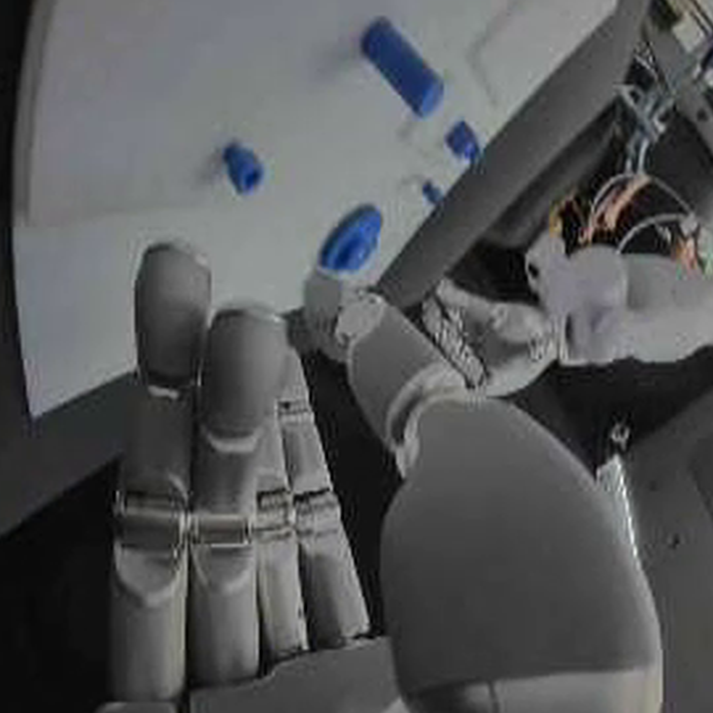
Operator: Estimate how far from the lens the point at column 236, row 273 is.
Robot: 8.9 in
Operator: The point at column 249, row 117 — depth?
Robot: 5.5 in
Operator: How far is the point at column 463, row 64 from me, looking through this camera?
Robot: 8.2 in
